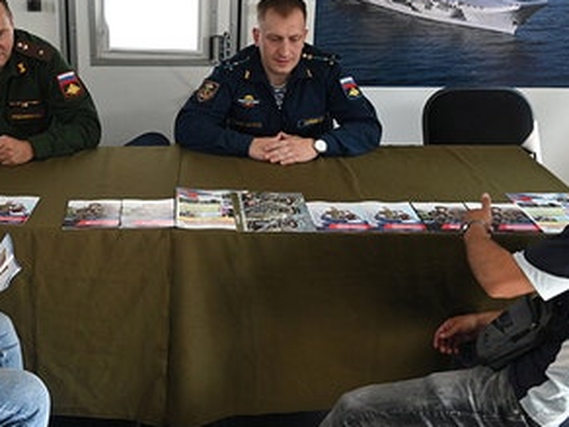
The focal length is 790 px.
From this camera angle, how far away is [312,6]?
13.0ft

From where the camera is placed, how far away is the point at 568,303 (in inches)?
69.8

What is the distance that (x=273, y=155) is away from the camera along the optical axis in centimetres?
264

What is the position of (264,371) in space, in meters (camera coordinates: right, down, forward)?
(-0.06, 0.44, 2.23)

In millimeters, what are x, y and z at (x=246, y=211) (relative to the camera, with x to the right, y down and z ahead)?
(-108, -5, 2214)

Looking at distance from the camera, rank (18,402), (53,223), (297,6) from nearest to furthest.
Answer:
(18,402), (53,223), (297,6)

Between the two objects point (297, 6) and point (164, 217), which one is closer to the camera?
point (164, 217)

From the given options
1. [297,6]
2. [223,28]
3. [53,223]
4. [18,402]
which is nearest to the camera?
[18,402]

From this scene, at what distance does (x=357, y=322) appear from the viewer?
7.23 ft

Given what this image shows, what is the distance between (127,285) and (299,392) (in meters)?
0.59

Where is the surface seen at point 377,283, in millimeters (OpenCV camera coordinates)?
(241, 187, 2164)

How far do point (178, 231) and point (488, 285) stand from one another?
0.76 metres

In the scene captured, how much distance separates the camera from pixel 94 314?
2.10 m

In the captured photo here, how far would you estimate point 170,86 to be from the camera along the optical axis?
4.05m

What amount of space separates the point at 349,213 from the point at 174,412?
0.74m

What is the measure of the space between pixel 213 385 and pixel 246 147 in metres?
0.84

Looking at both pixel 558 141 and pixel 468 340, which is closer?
pixel 468 340

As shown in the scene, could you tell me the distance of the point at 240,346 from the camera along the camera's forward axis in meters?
2.18

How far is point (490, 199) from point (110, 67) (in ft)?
7.53

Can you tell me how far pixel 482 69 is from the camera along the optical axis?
420 centimetres

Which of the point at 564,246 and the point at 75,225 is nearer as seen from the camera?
the point at 564,246

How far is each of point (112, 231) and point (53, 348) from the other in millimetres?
389

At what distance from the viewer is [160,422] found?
7.34ft
